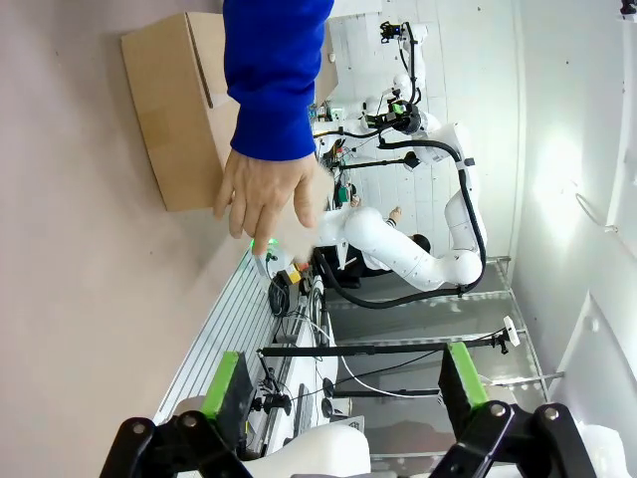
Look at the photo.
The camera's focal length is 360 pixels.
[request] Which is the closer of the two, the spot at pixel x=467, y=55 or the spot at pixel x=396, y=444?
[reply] the spot at pixel x=396, y=444
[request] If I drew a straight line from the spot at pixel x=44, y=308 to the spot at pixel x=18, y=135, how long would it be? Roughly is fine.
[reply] 157mm
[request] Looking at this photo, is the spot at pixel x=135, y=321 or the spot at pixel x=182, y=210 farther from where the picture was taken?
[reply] the spot at pixel x=182, y=210
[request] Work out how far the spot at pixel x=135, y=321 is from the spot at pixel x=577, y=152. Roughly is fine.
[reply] 2859mm
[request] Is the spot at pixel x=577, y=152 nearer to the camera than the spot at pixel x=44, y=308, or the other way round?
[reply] the spot at pixel x=44, y=308
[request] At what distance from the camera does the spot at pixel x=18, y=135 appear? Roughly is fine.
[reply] 229mm
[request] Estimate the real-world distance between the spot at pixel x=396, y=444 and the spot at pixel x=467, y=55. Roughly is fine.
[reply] 3261mm
